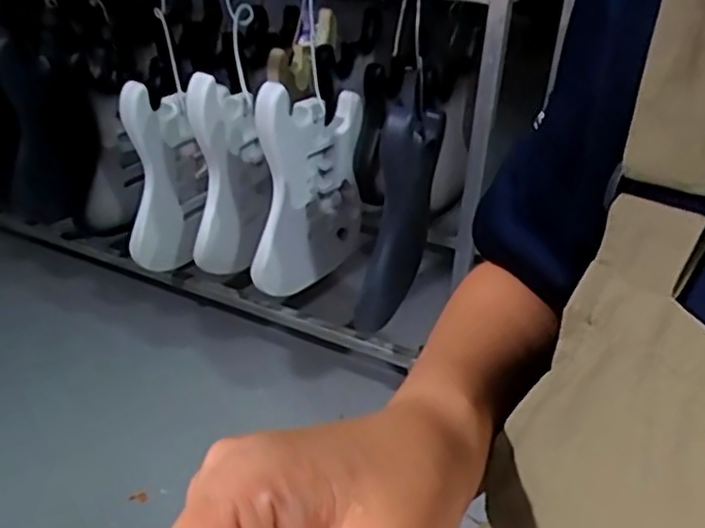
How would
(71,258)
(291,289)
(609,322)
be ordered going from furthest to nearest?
(71,258)
(291,289)
(609,322)

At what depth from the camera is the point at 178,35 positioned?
1.422m

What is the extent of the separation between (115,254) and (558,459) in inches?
61.55

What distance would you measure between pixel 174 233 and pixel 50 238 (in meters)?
0.529

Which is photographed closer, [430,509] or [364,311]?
[430,509]

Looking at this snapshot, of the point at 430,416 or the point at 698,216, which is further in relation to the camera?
the point at 430,416

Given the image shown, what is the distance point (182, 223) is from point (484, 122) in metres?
0.651

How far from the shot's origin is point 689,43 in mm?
188

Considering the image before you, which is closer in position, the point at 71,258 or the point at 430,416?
the point at 430,416

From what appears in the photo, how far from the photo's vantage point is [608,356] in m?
0.201

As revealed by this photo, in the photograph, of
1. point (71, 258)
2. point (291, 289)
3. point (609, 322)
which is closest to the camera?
point (609, 322)

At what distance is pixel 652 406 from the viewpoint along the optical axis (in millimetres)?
180

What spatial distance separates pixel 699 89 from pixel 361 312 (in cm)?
98.8

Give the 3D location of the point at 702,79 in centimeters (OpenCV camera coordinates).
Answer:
(9.6, -5.0, 18.6)

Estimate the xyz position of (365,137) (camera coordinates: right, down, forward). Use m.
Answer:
(0.030, -0.280, 1.506)

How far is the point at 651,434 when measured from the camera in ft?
0.585

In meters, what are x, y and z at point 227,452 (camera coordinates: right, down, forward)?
(-0.031, 0.047, 0.170)

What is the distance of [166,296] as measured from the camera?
5.605 ft

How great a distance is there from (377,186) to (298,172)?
44.5 centimetres

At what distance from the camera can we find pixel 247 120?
118.6 cm

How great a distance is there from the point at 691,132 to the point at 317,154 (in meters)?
1.039

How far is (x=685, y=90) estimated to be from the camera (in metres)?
0.189

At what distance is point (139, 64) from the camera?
1.445 meters
